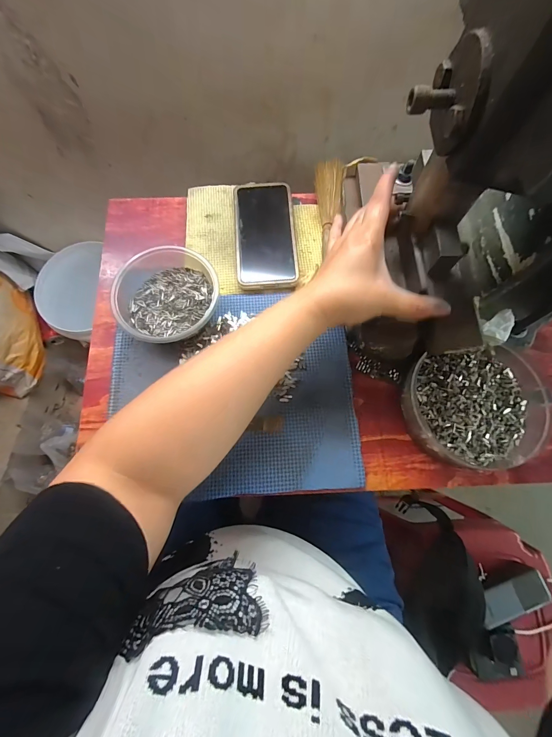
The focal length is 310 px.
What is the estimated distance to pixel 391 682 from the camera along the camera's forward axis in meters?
0.18

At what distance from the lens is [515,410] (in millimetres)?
343

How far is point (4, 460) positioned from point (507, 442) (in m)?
1.15

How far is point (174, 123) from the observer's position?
53.6 centimetres

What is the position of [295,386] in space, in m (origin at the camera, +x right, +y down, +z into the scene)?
(0.022, 0.021, 0.355)

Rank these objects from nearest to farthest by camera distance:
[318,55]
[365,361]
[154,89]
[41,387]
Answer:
[365,361], [318,55], [154,89], [41,387]

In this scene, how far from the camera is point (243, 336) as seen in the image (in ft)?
0.86

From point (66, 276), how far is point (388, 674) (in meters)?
1.05

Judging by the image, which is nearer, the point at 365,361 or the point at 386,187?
the point at 386,187

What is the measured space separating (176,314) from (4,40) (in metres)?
0.48

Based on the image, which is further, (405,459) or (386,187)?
(405,459)

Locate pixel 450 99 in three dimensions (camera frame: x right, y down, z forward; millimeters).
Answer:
(105, -161, 189)

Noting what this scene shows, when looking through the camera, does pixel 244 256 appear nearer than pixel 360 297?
No

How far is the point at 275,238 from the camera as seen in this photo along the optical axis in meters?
0.40

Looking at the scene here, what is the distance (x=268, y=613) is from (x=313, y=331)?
0.20 meters

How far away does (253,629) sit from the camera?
0.19 metres

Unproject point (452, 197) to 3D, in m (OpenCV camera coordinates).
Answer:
(0.135, -0.130, 0.240)

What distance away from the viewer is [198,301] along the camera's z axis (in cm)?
35.3

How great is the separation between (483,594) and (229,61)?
0.90m

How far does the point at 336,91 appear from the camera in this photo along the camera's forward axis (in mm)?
454

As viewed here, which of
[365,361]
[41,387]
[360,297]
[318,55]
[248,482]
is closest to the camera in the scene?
[360,297]

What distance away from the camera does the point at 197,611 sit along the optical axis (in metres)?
0.19

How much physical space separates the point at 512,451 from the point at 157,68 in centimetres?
69.1
